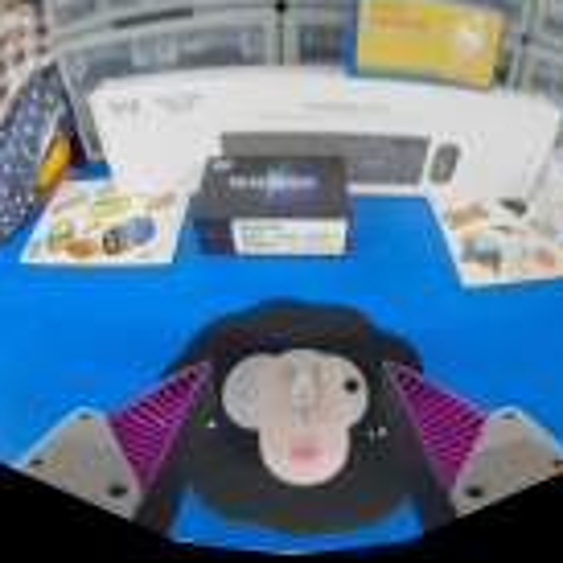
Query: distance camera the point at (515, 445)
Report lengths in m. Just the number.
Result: 0.075
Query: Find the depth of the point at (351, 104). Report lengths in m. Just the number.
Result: 0.315
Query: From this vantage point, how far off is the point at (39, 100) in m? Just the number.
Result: 0.343
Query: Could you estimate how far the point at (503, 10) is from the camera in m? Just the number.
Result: 0.251
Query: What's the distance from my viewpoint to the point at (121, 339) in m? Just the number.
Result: 0.301
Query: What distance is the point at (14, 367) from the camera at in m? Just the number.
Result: 0.274
